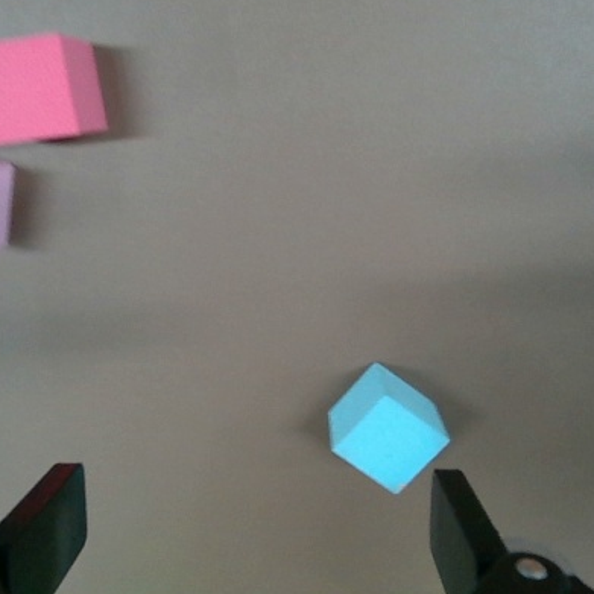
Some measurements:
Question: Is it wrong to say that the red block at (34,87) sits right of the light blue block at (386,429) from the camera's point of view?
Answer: yes

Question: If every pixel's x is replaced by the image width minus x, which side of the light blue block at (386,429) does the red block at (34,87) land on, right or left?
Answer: right

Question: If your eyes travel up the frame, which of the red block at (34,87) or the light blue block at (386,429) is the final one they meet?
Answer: the red block

